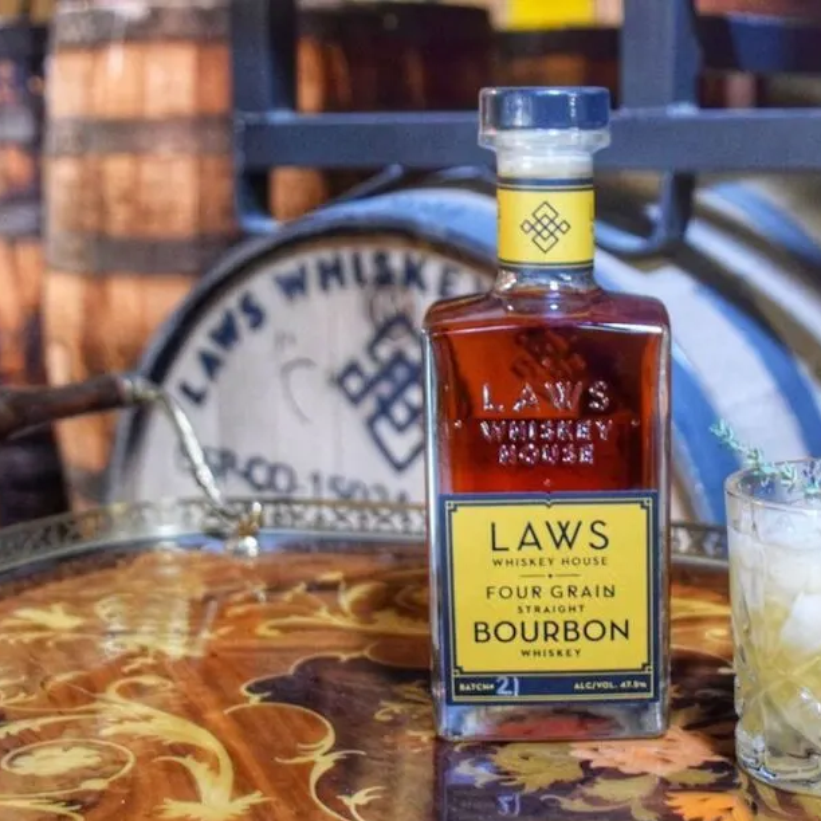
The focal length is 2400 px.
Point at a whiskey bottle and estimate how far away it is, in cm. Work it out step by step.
Location: (549, 456)
Edges: (543, 89), (549, 737)
Apparent span = √((549 − 543)² + (737 − 89)²) = 648 px
True span ≈ 23.2 cm
Depth = focal length × true span / apparent span = 2400 × 23.2 / 648 = 85.9 cm
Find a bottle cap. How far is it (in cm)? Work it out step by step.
Location: (545, 109)
Edges: (478, 110), (611, 107)
Apparent span = √((611 − 478)² + (110 − 107)²) = 133 px
True span ≈ 4.5 cm
Depth = focal length × true span / apparent span = 2400 × 4.5 / 133 = 81.2 cm
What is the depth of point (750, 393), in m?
1.280
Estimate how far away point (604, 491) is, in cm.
85.8
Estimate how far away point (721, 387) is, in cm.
127.9
